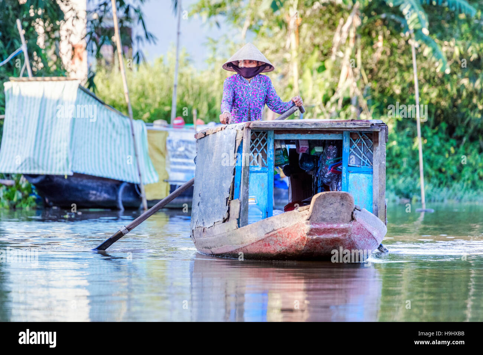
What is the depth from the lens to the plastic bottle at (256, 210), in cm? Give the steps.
Edges: (254, 196), (254, 222)
Actual span parallel to the image plane ≈ 22.2 cm
Span in pixels = 222 - 196 = 26 px
Focal length ≈ 680 px
Depth = focal length * actual span / span in pixels = 680 * 22.2 / 26 = 580.6 cm
